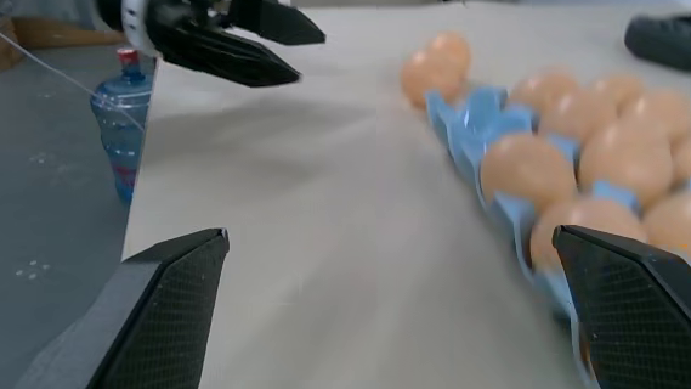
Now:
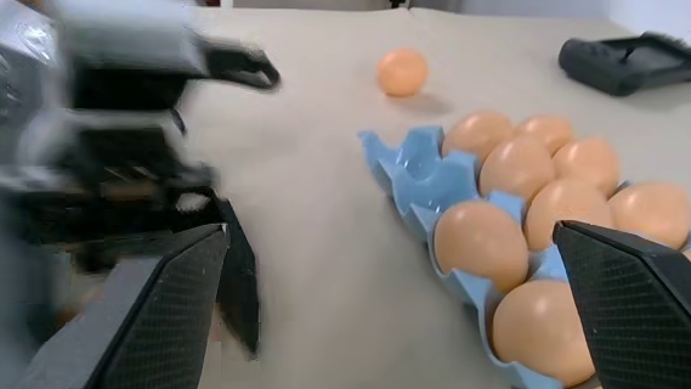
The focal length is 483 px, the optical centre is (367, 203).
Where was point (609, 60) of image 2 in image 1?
[681, 35]
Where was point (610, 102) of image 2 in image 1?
[683, 78]
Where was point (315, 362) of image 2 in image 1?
[370, 301]
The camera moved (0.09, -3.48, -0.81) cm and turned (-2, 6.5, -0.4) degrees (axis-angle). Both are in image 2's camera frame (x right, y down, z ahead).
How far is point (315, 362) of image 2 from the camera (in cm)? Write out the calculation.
Match in image 1: (370, 301)
Lens distortion: small
Corrected for the turn = (370, 301) rotated by (2, -6.5, 0.4) degrees = (315, 284)
Disparity in y = 284 - 362 = -78 px
Pixels from centre = 284 - 203 = 81 px
Depth = (focal length · move down - pixels from centre · move ahead) / disparity = (483 · (-3.48) - 81 · (-0.81)) / (-78) = (-1680.84 - (-65.61)) / (-78) = -1615.23 / (-78) = 20.7 cm
